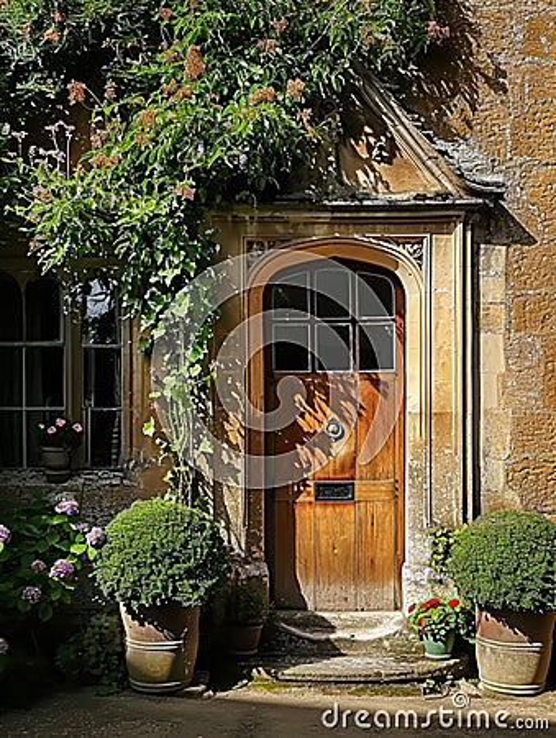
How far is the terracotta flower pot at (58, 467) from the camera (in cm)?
687.9
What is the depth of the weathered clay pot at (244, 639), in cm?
644.1
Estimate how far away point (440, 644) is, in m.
6.45
